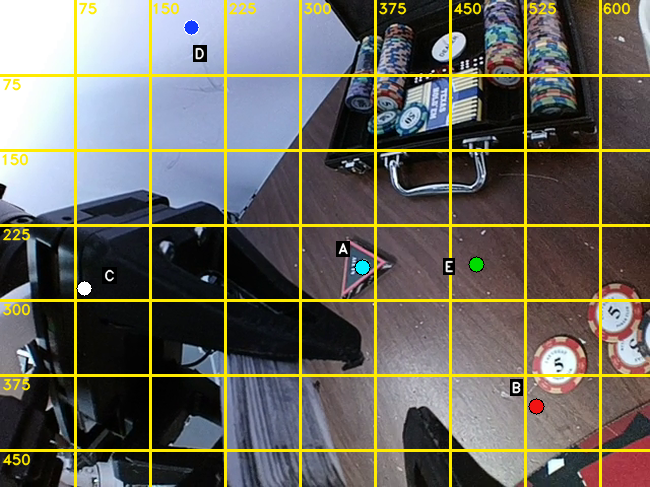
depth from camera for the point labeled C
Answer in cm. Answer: 7.3 cm
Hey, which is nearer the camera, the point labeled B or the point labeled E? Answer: The point labeled B
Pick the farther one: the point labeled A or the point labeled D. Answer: The point labeled D
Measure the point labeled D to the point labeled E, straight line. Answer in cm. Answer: 51.4 cm
